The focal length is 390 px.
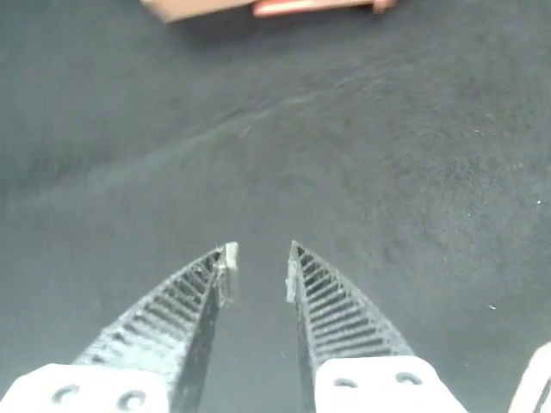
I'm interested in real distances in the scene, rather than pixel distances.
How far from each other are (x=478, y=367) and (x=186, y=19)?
25.9 centimetres

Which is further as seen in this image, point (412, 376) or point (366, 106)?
point (366, 106)

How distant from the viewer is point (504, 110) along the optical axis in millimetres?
211

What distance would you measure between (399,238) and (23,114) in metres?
0.22

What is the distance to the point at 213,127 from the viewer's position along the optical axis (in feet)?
0.71

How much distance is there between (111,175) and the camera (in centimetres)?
21.9

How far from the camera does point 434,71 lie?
0.687 ft

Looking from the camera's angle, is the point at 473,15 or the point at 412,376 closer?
the point at 412,376

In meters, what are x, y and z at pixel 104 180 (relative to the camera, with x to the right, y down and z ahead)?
(-0.091, -0.011, 0.220)

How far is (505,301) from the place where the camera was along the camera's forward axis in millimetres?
224

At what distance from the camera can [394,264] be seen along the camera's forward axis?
223 millimetres

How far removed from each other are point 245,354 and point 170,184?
0.355 ft

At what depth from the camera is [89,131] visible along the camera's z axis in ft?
0.71

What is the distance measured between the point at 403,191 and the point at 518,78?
85 millimetres

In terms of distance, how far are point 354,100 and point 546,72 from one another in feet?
0.34

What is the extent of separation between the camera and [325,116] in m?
0.21

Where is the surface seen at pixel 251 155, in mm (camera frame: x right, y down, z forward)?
(-8, -25, 217)

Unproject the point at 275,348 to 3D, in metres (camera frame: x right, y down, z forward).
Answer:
(0.005, 0.087, 0.230)

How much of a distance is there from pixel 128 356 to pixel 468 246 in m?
0.20

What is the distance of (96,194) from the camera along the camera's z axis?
0.22 metres

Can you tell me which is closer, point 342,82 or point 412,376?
point 412,376
